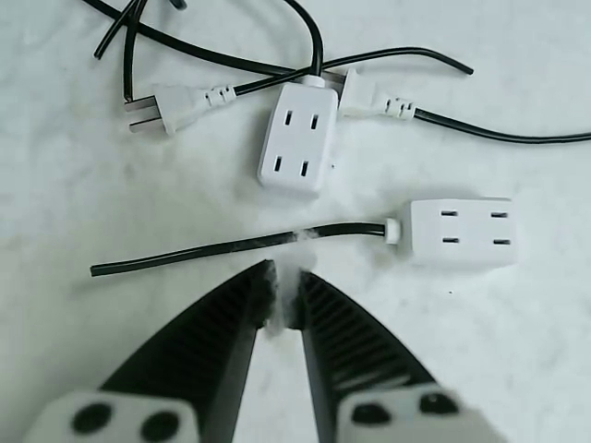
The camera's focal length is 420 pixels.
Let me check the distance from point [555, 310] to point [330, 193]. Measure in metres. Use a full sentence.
Point [555, 310] and point [330, 193] are 0.117 m apart.

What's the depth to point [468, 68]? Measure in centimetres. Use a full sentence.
The z-distance from the camera to point [468, 68] is 21.8 cm.

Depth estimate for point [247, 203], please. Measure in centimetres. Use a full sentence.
Point [247, 203] sits 19.8 cm from the camera.

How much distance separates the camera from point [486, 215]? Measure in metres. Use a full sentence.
Point [486, 215] has a depth from the camera of 0.180 m.

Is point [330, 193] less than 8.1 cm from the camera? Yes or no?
No.

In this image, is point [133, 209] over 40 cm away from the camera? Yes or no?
No.

